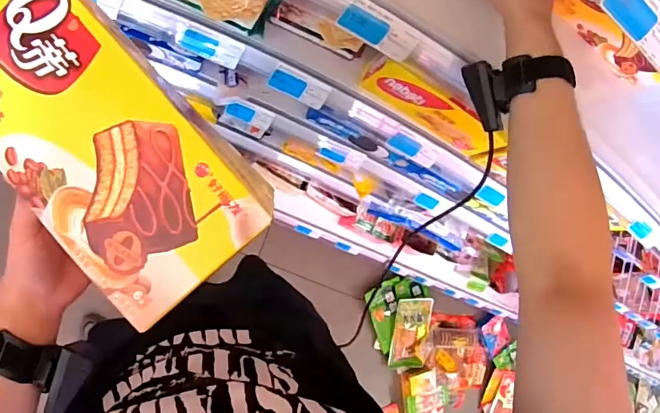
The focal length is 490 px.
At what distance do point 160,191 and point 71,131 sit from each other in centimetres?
6.5

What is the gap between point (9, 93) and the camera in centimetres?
24.5

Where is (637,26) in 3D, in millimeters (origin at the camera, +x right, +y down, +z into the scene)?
(228, -137, 292)

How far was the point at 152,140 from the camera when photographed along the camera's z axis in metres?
0.26

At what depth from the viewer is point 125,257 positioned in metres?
0.26

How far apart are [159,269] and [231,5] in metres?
0.41

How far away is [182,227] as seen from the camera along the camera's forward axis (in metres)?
0.26

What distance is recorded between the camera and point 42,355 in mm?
327

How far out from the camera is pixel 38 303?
32.5 centimetres

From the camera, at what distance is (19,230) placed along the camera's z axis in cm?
31.0

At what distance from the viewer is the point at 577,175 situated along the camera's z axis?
0.38 meters

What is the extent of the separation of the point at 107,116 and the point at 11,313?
0.630 feet

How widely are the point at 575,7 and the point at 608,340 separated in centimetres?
44.3

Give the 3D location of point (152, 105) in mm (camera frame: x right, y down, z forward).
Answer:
(-96, -57, 254)

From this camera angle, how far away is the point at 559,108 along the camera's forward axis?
0.39m

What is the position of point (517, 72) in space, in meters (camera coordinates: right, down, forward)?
(0.170, -0.123, 0.412)
